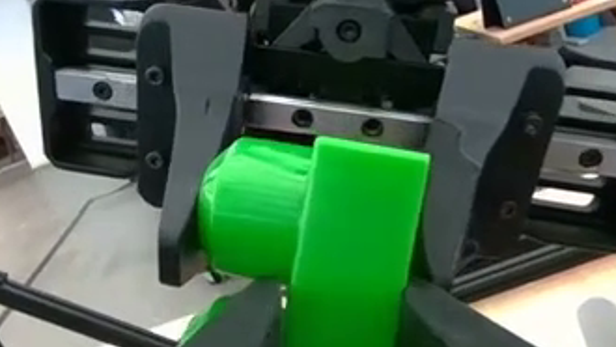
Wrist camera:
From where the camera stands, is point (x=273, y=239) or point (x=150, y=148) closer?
point (x=273, y=239)
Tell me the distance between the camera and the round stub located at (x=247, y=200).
approx. 10.4 cm
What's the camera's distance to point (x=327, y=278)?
approx. 9.6 cm
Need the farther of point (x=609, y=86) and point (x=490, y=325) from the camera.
point (x=609, y=86)
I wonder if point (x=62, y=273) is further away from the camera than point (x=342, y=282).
yes
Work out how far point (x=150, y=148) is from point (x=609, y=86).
approx. 12.9 cm
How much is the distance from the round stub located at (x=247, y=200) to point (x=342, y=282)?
approx. 2.2 cm
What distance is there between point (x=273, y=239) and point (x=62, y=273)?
approx. 387.2 cm
